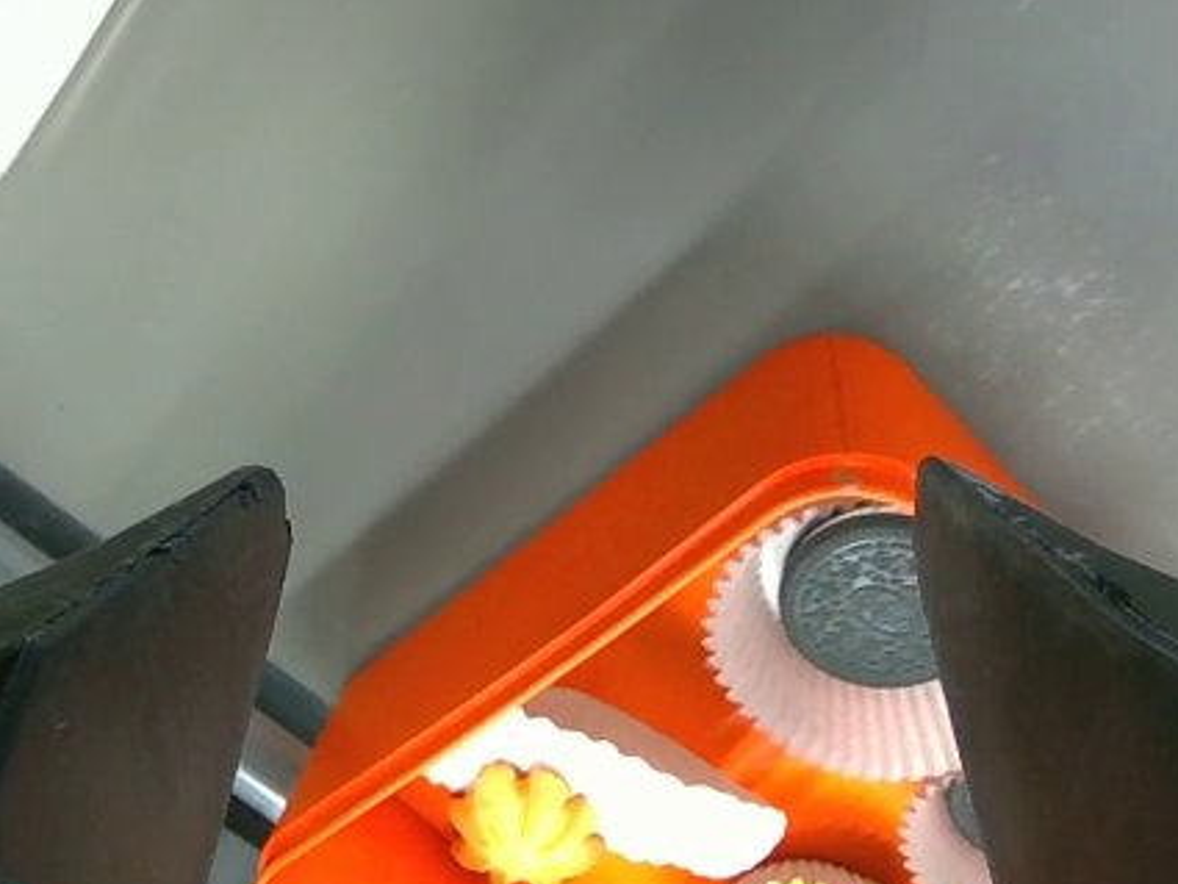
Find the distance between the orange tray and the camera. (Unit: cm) 21.5 cm
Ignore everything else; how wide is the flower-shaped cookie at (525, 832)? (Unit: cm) 3.6 cm
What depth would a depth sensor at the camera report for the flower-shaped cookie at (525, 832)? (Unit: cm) 27.9 cm
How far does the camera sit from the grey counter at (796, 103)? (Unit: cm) 21.0 cm
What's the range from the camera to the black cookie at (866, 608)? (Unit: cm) 23.6 cm
